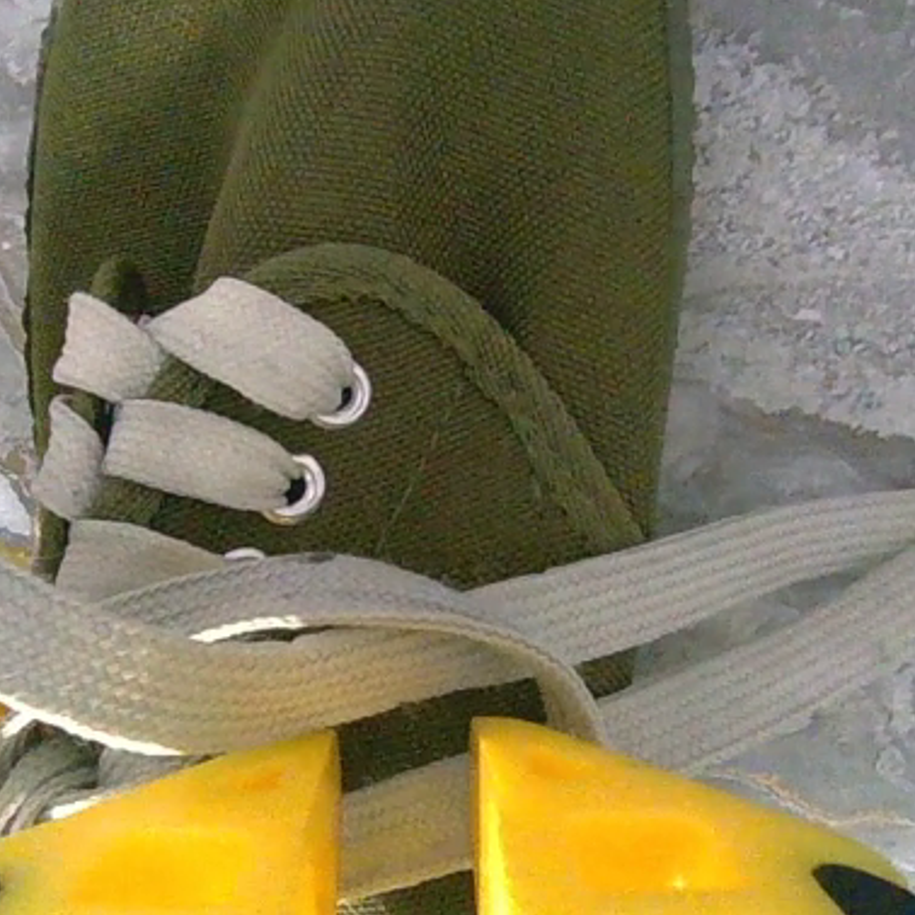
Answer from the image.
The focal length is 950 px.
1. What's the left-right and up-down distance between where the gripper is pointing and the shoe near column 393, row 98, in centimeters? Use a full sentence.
To line the gripper up with the shoe near column 393, row 98, it should move 0 centimeters left and 6 centimeters up.
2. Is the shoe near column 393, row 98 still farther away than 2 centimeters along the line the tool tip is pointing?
Yes.
